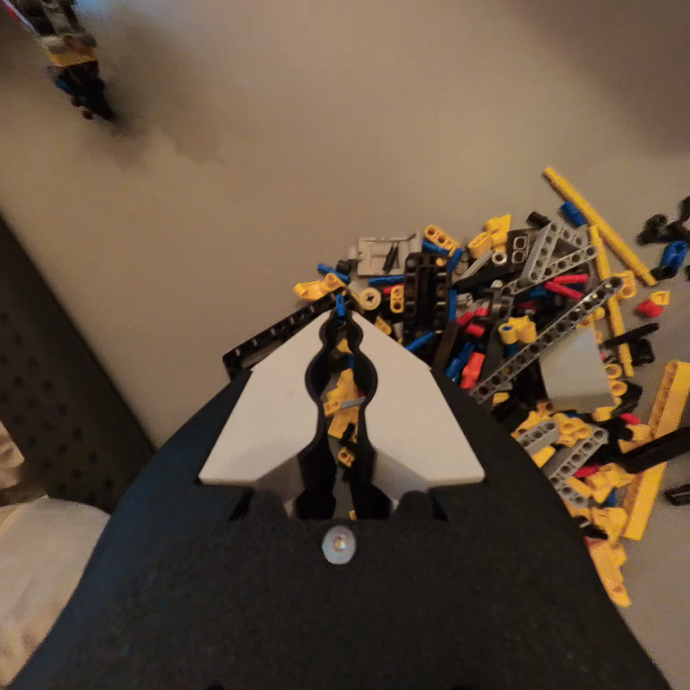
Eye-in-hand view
1. Work out how far the dark perforated panel at <45, 373> is from the camera's viewpoint. Answer in inches. Digits only.
8.6
2. Work out how far point <98, 454> is from the camera's viewpoint. Answer in inches. Digits only.
8.4
3. Work out how far point <350, 233> is from the camera's viewpoint. Answer in inches. Digits only.
7.6
4. Work out how far point <600, 81> is from the camera's viewpoint. Answer in inches. Digits only.
6.4
5. Work out how far point <562, 662> is from the camera's viewpoint. Answer in inches. Digits only.
1.5
6. Work out how far point <345, 46> is from the camera's viewpoint. Answer in inches. Digits only.
7.4
